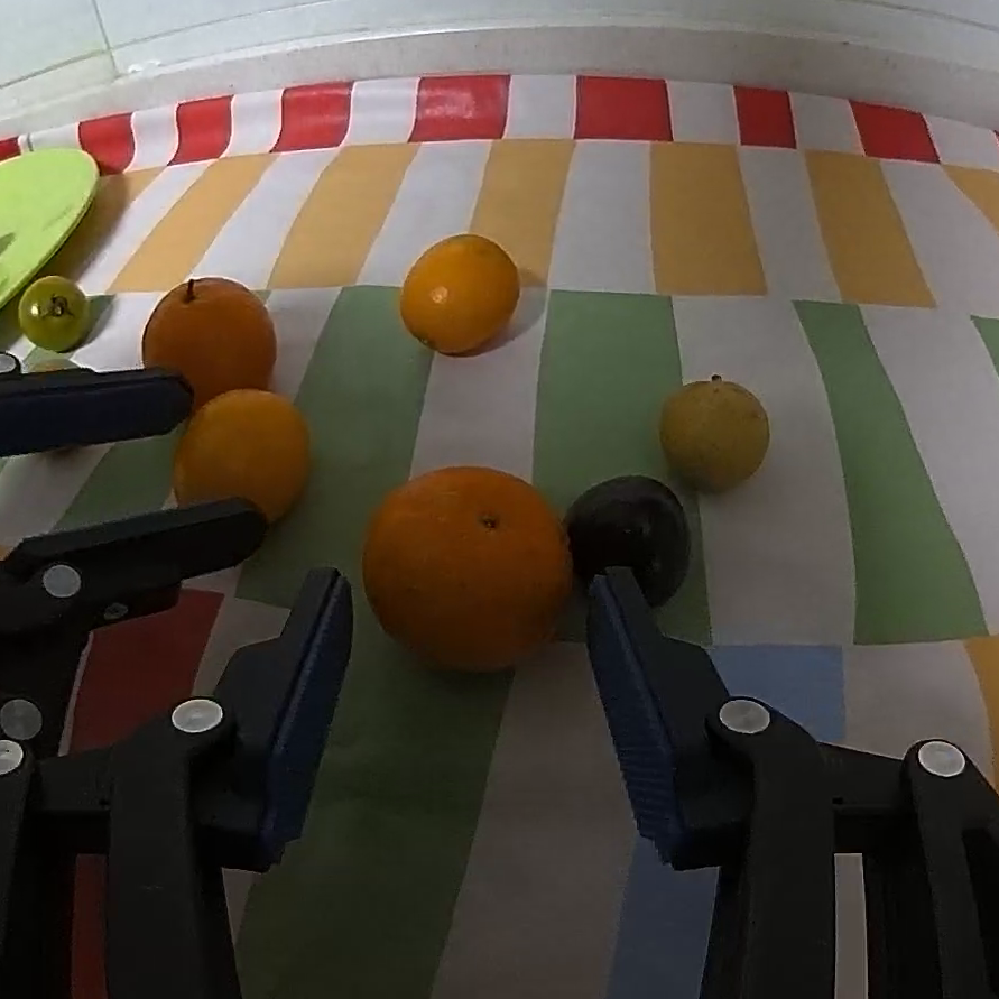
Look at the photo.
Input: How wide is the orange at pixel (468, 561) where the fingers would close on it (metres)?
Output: 0.037
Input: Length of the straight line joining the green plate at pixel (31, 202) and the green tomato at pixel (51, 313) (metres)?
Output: 0.150
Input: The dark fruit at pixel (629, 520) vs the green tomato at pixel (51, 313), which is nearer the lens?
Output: dark fruit
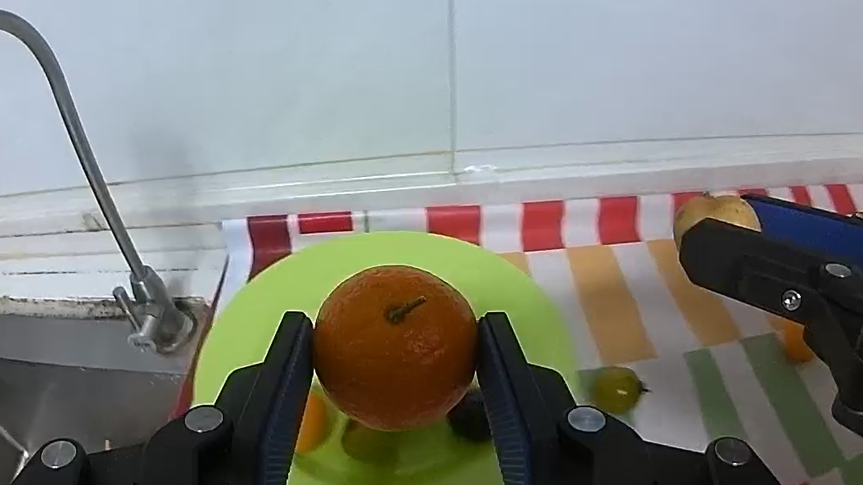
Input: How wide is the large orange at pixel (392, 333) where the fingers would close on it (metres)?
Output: 0.035
